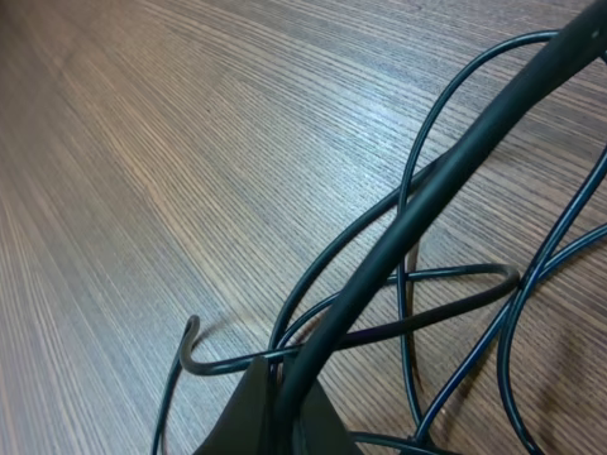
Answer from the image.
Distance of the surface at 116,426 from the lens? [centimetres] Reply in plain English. The surface at 116,426 appears at a camera distance of 24 cm.
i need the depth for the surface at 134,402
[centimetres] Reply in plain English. The surface at 134,402 sits 23 cm from the camera.
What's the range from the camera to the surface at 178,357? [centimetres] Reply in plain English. The distance from the camera to the surface at 178,357 is 22 cm.
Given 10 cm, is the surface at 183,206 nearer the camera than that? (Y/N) N
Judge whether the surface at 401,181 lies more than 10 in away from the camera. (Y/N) N
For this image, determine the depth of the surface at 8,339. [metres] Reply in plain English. Measured from the camera, the surface at 8,339 is 0.32 m away.
